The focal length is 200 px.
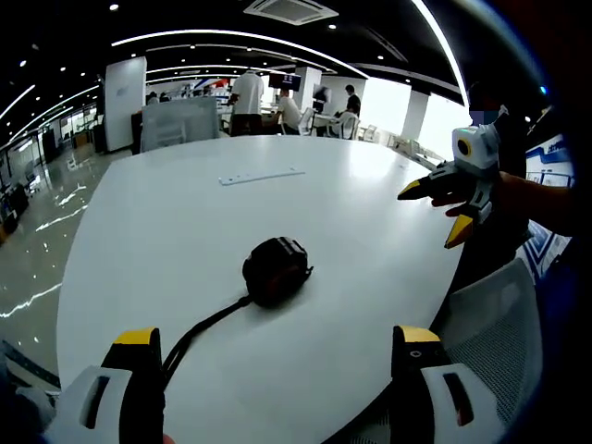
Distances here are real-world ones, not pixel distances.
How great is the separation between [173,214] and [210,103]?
0.957m

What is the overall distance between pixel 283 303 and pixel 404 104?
556.0cm

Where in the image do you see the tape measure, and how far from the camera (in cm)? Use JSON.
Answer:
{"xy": [275, 270], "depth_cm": 23.3}

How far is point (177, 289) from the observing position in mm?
249

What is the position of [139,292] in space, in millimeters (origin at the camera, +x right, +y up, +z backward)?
(-220, -89, -227)

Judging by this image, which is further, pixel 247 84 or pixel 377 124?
pixel 377 124

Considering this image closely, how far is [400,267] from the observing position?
0.339 m

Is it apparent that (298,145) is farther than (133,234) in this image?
Yes

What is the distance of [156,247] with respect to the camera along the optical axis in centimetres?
30.1

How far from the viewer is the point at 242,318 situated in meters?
0.234

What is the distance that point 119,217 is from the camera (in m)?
0.345

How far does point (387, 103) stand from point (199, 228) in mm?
5692

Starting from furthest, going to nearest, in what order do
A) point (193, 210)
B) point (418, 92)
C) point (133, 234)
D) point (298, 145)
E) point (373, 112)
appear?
point (373, 112) > point (418, 92) > point (298, 145) > point (193, 210) > point (133, 234)

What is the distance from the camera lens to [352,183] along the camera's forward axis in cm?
63.2

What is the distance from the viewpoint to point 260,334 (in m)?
0.220

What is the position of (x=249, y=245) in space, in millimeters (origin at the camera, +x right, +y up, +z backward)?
(-63, -21, -340)

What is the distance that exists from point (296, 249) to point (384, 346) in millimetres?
186

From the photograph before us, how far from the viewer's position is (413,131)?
141.59 inches
